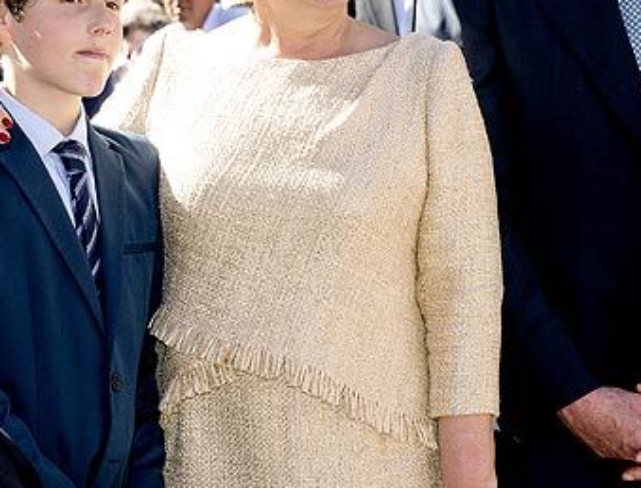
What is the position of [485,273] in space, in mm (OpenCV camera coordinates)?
(274, 49, 3076)

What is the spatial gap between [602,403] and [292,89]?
76 centimetres

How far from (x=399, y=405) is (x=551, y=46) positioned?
0.71 metres

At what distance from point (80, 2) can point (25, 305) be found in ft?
1.69

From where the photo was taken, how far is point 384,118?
10.0ft

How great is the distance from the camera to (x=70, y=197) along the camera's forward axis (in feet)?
10.0

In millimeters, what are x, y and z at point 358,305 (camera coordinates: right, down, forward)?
(63, 102, 3061)

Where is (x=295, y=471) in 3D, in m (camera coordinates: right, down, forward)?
(-0.04, 0.38, 3.06)

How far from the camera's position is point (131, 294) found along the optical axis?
3052 millimetres

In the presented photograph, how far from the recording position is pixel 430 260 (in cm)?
309

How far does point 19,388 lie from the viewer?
2953mm

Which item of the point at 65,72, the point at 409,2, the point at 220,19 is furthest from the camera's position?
the point at 220,19

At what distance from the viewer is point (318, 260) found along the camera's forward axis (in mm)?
3044

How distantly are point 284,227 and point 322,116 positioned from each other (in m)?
0.20

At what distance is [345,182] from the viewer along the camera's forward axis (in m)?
3.03

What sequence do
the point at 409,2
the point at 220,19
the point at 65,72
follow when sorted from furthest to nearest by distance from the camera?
the point at 220,19
the point at 409,2
the point at 65,72

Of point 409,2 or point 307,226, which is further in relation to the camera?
point 409,2

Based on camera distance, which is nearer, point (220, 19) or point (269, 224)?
point (269, 224)

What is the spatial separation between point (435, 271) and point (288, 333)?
270 mm

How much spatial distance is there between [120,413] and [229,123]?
53 cm

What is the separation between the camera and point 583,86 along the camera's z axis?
326 centimetres

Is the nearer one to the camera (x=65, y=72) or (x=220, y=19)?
(x=65, y=72)

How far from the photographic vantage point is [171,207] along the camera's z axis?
317cm
